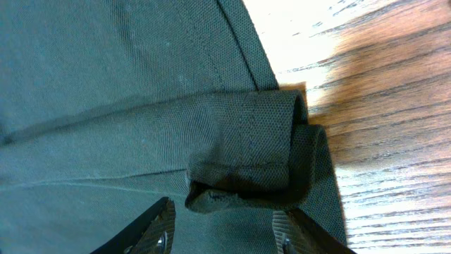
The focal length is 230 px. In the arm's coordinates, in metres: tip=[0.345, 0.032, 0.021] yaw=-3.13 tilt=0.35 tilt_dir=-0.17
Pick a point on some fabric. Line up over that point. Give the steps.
Fabric: at (137, 106)
Spot straight below the gripper: (233, 190)
Offset right in the image ≈ -0.065 m
Offset up in the image ≈ 0.030 m
Image right, in the arm's axes = (cos(yaw), sin(yaw)) = (cos(-3.13), sin(-3.13)) = (-1.000, -0.012)
Image up, in the arm's axes = (-sin(yaw), cos(yaw)) = (0.012, -1.000)
Move = offset right * image right + offset up * image up = -0.065 * (-1.000, -0.012) + 0.030 * (0.012, -1.000) = (0.065, -0.029) m
Target = tip + move = (0.345, 0.032) + (0.065, -0.029) = (0.410, 0.003) m
Length of the move = sqrt(0.065^2 + (-0.029)^2) = 0.071 m
Lined up before the move (within 0.02 m)? 0.071 >= 0.02, so no
